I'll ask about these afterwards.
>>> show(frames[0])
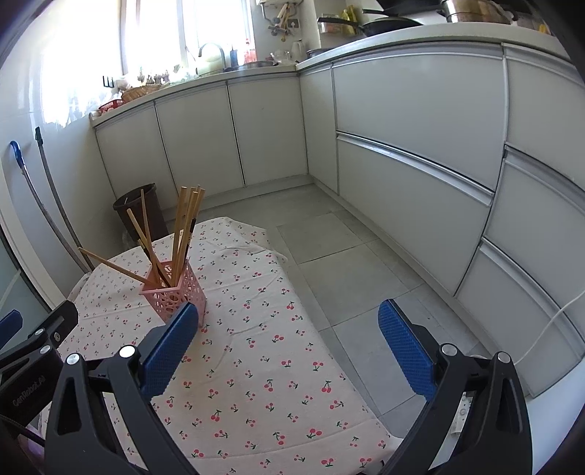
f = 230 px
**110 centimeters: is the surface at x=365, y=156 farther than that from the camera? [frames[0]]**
no

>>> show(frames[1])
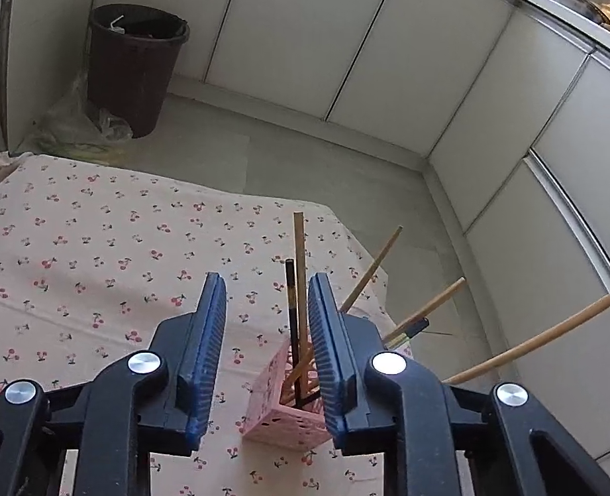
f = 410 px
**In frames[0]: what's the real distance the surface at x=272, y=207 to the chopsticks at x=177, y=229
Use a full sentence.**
The segment joining the surface at x=272, y=207 and the chopsticks at x=177, y=229 has a length of 95.7 centimeters.

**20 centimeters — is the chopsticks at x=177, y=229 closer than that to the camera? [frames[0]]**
no

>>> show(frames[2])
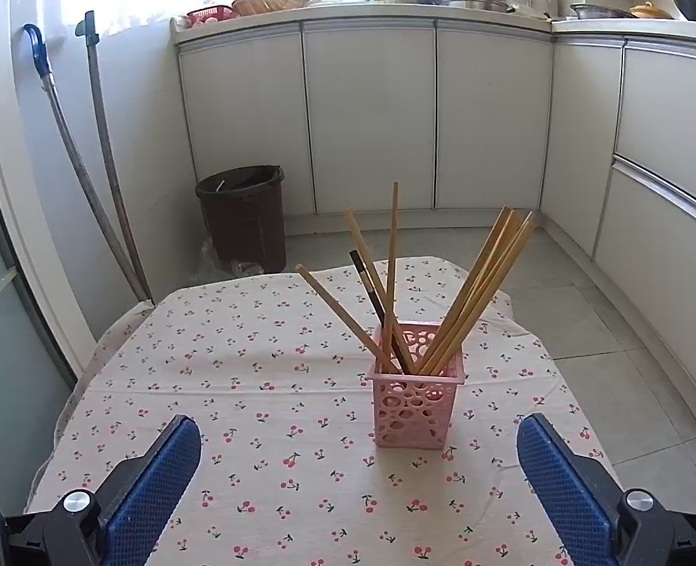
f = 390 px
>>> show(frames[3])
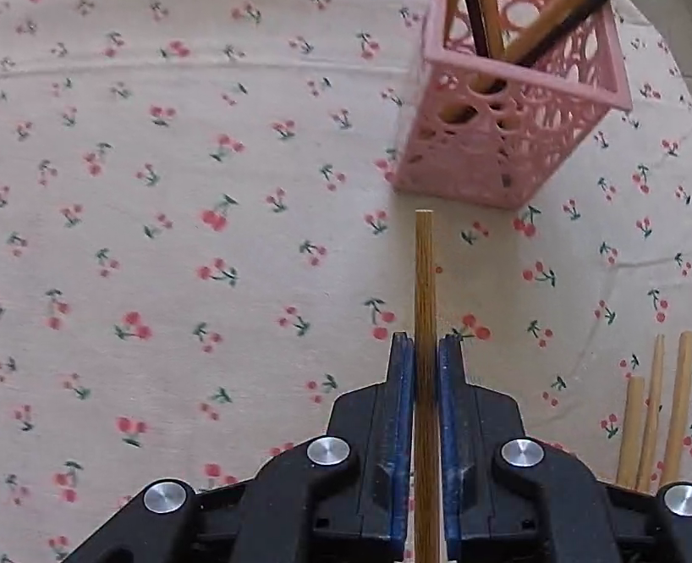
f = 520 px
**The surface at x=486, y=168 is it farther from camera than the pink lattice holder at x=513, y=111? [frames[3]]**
yes

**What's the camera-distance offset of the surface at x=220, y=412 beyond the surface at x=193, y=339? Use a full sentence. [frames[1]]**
The range offset of the surface at x=220, y=412 beyond the surface at x=193, y=339 is 28.2 centimeters.

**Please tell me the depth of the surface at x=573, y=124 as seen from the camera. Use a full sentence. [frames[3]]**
Relative to the camera, the surface at x=573, y=124 sits at a depth of 17.5 centimeters.

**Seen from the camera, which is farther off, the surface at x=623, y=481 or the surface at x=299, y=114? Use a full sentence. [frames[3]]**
Of the pair the surface at x=623, y=481 and the surface at x=299, y=114, the one farther out is the surface at x=299, y=114.

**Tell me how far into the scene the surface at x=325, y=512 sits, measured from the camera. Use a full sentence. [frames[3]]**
The surface at x=325, y=512 lies at roughly 7.1 centimeters from the camera.

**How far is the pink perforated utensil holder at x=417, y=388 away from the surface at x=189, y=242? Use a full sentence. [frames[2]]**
Going straight from the pink perforated utensil holder at x=417, y=388 to the surface at x=189, y=242 covers 102.6 centimeters.

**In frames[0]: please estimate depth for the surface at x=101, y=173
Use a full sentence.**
The distance between the camera and the surface at x=101, y=173 comes out to 88.3 centimeters.

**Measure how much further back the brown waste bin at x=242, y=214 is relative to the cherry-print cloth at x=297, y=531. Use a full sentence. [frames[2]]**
With the cherry-print cloth at x=297, y=531 set to zero depth, the brown waste bin at x=242, y=214 sits at 73.0 centimeters.

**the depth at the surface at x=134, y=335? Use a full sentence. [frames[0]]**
The surface at x=134, y=335 sits 32.5 centimeters from the camera.

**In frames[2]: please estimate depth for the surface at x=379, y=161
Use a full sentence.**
Along the camera's viewing axis, the surface at x=379, y=161 is 122.4 centimeters out.

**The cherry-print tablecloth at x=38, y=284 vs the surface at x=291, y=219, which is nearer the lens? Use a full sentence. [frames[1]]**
The nearer to the camera, of the cherry-print tablecloth at x=38, y=284 and the surface at x=291, y=219, is the cherry-print tablecloth at x=38, y=284.

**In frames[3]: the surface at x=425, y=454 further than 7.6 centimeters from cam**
yes

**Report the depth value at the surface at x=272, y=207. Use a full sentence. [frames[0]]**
The distance from the camera to the surface at x=272, y=207 is 123.7 centimeters.

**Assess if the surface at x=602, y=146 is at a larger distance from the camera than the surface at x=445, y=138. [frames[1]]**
no

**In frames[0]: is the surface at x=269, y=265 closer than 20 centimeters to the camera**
no

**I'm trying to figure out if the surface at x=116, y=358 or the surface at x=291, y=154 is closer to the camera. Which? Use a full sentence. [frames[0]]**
Of the surface at x=116, y=358 and the surface at x=291, y=154, the one in front from the camera's view is the surface at x=116, y=358.

